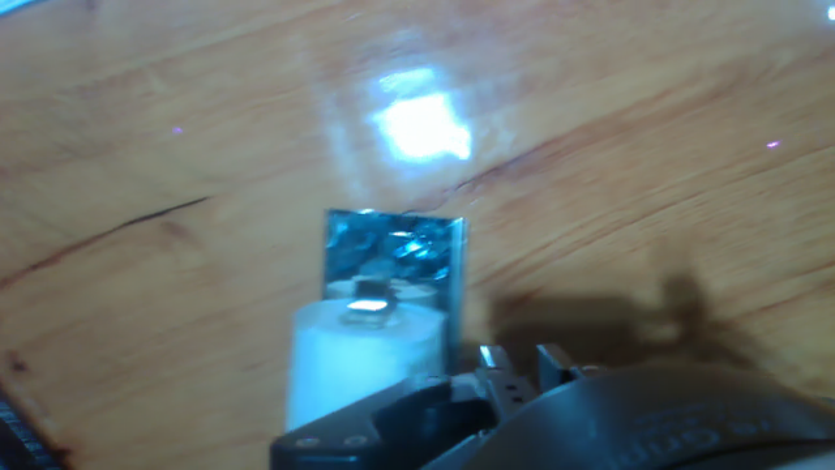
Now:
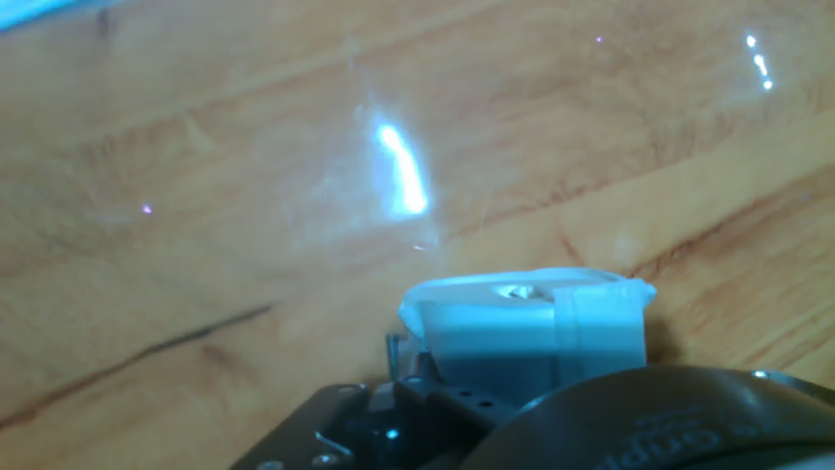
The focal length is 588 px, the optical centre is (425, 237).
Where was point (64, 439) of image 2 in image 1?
[74, 279]
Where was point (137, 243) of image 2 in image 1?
[118, 153]
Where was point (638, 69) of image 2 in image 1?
[467, 41]
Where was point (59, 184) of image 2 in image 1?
[66, 111]
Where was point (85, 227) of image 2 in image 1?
[84, 141]
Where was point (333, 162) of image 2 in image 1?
[248, 102]
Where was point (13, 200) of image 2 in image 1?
[37, 120]
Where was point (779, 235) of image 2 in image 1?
[561, 166]
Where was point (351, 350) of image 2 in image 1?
[259, 232]
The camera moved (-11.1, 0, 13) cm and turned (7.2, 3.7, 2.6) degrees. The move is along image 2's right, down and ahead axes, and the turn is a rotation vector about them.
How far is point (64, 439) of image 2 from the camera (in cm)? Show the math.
In image 1: (74, 279)
Lens distortion: small
With the camera's turn undone = (74, 279) rotated by (-7.2, -3.7, -2.6) degrees = (17, 376)
Shift in y = 376 - 439 = -63 px
Pixels from centre = 376 - 237 = 139 px
Depth = (focal length · move down - pixels from centre · move ahead) / shift = (588 · 0 - 139 · 13) / (-63) = (0 - 1807) / (-63) = -1807 / (-63) = 28.7 cm
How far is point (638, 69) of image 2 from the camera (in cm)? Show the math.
In image 1: (467, 41)
Lens distortion: small
With the camera's turn undone = (467, 41) rotated by (-7.2, -3.7, -2.6) degrees = (421, 120)
Shift in x = 421 - 638 = -217 px
Pixels from centre = 421 - 425 = -4 px
Depth = (focal length · move right - pixels from centre · move ahead) / shift = (588 · (-11.1) - (-4) · 13) / (-217) = (-6526.8 - (-52)) / (-217) = -6474.8 / (-217) = 29.8 cm
